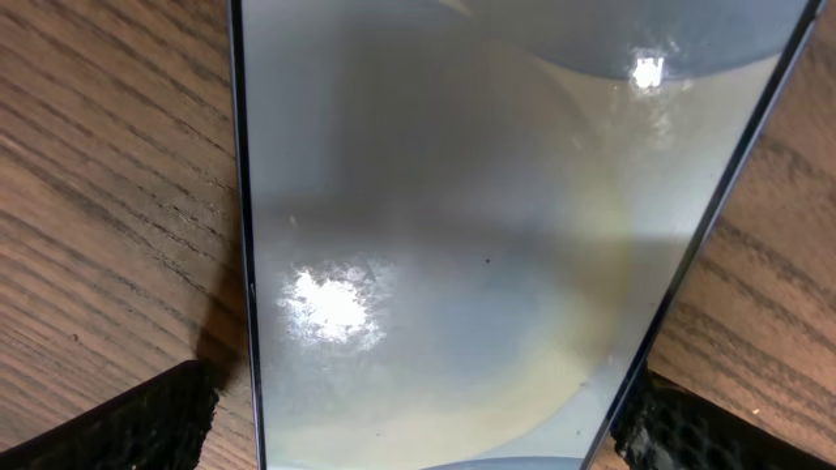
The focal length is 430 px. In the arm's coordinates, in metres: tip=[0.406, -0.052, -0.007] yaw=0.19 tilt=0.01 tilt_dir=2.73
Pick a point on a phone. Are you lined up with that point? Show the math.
Phone: at (494, 144)
Where the gripper would land: (415, 385)
Gap right in the picture ≈ 0.013 m
Gap up in the picture ≈ 0.055 m
Picture right, in the arm's axes = (cos(yaw), sin(yaw)) = (cos(0.19), sin(0.19)) = (0.982, 0.189)
Picture up, in the arm's axes = (-sin(yaw), cos(yaw)) = (-0.189, 0.982)
Move = gap right × picture right + gap up × picture up = 0.013 × (0.982, 0.189) + 0.055 × (-0.189, 0.982) = (0.002, 0.056) m
Target = tip + move = (0.406, -0.052) + (0.002, 0.056) = (0.408, 0.004) m
Length of the move = √(0.002² + 0.056²) = 0.056 m
Lined up (within 0.02 m)? 0.056 ≥ 0.02, so no
